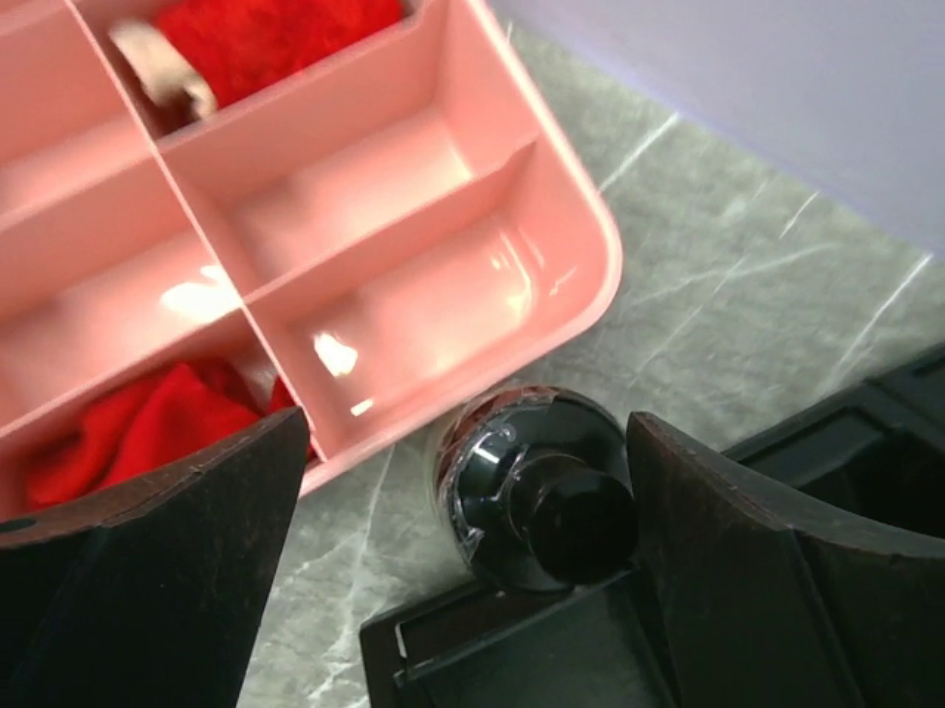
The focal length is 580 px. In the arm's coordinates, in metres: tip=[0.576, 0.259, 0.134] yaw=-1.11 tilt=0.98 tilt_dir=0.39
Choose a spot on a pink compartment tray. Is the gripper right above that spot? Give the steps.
Pink compartment tray: at (576, 251)
Going straight down, the gripper lands at: (460, 421)
Offset right in the image ~ 0.044 m
Offset up in the image ~ 0.060 m
Image right, in the arm's axes = (cos(yaw), sin(yaw)) = (cos(-1.11), sin(-1.11)) = (0.445, -0.896)
Image up, in the arm's axes = (-sin(yaw), cos(yaw)) = (0.896, 0.445)
Move = offset right * image right + offset up * image up = 0.044 * (0.445, -0.896) + 0.060 * (0.896, 0.445) = (0.073, -0.013) m
Goal = tip + move = (0.576, 0.259) + (0.073, -0.013) = (0.649, 0.246) m
Distance to move = sqrt(0.073**2 + (-0.013)**2) = 0.074 m
Lined up (within 0.02 m)? 0.074 >= 0.02, so no
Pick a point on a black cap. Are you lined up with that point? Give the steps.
Black cap: at (539, 494)
Going straight down, the gripper lands at: (460, 421)
Offset right in the image ~ 0.016 m
Offset up in the image ~ -0.016 m
Image right, in the arm's axes = (cos(yaw), sin(yaw)) = (cos(-1.11), sin(-1.11)) = (0.445, -0.896)
Image up, in the arm's axes = (-sin(yaw), cos(yaw)) = (0.896, 0.445)
Move = offset right * image right + offset up * image up = 0.016 * (0.445, -0.896) + (-0.016) * (0.896, 0.445) = (-0.007, -0.021) m
Goal = tip + move = (0.576, 0.259) + (-0.007, -0.021) = (0.569, 0.238) m
Distance to move = sqrt((-0.007)**2 + (-0.021)**2) = 0.022 m
Lined up (within 0.02 m)? 0.022 >= 0.02, so no
